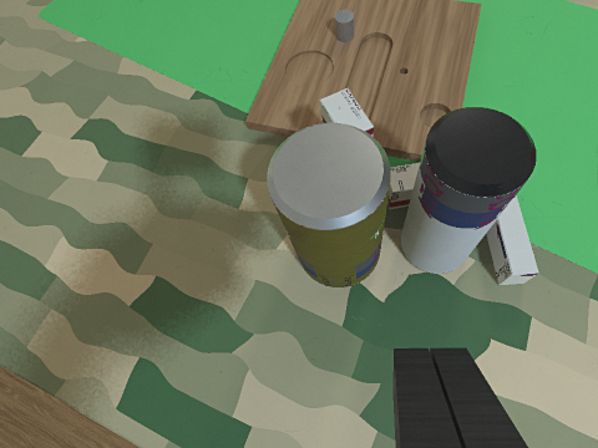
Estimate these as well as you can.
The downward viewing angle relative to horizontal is 64°.
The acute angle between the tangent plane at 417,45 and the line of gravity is 90°.
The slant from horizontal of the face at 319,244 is 90°.
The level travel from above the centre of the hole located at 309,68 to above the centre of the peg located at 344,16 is 2.2 inches.
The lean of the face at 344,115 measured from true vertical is 90°.
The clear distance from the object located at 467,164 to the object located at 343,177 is 0.6 inches.
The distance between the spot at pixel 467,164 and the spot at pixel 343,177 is 2.4 inches.
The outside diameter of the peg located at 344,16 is 0.7 inches.
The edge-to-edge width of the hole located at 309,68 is 1.9 inches.
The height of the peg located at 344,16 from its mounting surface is 0.9 inches.
